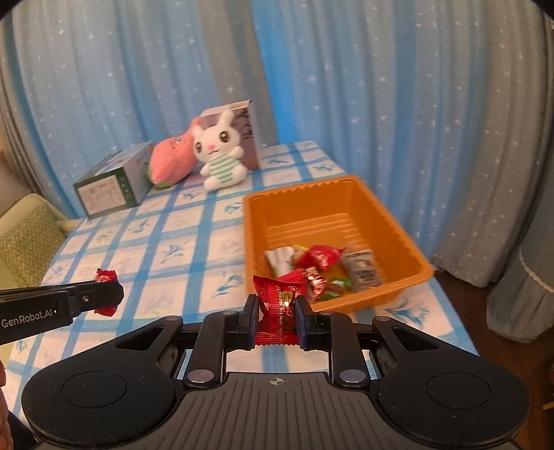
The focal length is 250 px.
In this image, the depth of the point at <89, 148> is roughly 0.97 metres.
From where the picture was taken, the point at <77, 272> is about 0.47 metres away.
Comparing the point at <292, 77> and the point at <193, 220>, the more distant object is the point at <292, 77>.
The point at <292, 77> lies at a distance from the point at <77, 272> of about 0.85 metres.
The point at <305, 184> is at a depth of 0.46 metres.
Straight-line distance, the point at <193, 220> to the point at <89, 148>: 0.94 metres.
